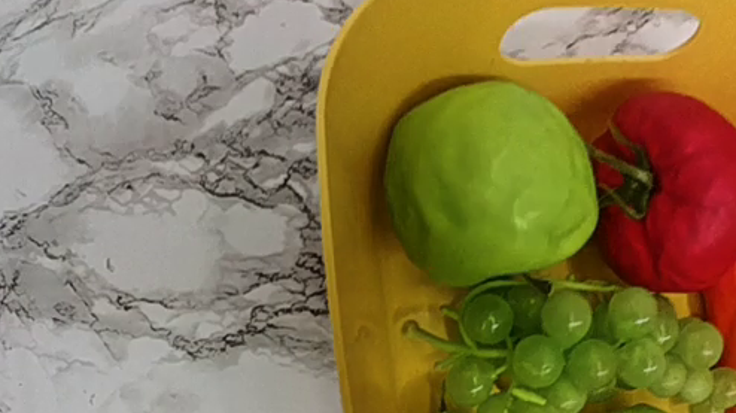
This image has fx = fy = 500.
Input: After mirroring the image left-to-right, would the red fruit seen at column 680, row 193 sit to the right or left of the green pepper seen at column 489, row 181?
Output: Left
Input: To crop away whatever lies beyond the red fruit seen at column 680, row 193, on the side opposite the green pepper seen at column 489, row 181, which edge of the image would you trim, right or left?
Output: Right
